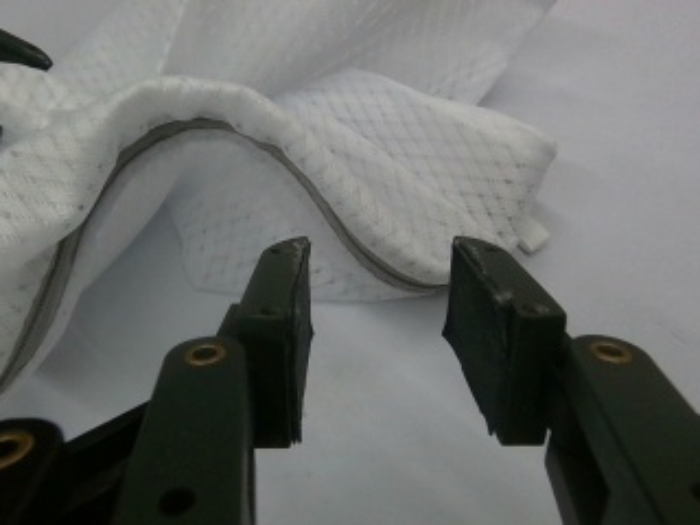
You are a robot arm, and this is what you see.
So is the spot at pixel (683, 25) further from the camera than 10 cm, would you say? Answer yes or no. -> yes
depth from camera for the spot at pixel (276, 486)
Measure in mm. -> I'd say 159 mm.
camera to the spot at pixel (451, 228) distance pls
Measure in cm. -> 17.7 cm from the camera.
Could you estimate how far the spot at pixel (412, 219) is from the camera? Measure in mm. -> The camera is 176 mm from the spot at pixel (412, 219).
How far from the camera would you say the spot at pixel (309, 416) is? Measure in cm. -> I'd say 16.9 cm.
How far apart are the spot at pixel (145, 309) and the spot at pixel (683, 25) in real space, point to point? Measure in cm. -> approx 28.9 cm
